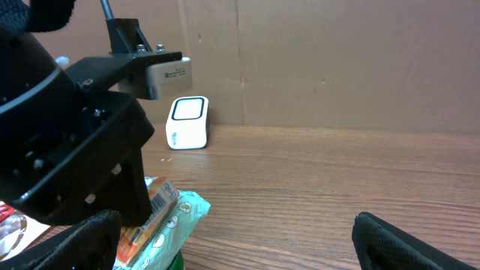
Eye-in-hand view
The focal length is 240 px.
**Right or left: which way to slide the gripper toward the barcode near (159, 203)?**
Left for the barcode near (159, 203).

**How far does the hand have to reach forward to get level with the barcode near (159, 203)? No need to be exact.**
8 centimeters more.

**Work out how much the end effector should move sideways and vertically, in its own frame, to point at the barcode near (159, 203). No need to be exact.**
You'd move 6 centimeters left and 6 centimeters down.

